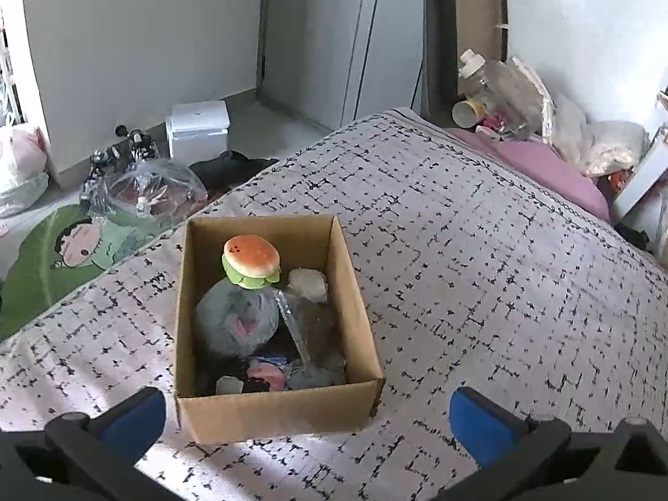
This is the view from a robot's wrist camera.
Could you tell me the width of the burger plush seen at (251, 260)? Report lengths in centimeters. It measures about 5.1 cm.
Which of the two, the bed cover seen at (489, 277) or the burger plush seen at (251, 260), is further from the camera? The farther one is the bed cover.
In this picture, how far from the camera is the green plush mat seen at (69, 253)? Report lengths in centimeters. The green plush mat seen at (69, 253) sits about 105.2 cm away.
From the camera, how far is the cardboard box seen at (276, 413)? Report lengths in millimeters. Looks like 307 mm.
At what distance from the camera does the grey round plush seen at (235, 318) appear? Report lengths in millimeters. 375 mm or so.
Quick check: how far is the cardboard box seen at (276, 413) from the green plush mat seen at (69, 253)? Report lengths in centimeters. 99.0 cm
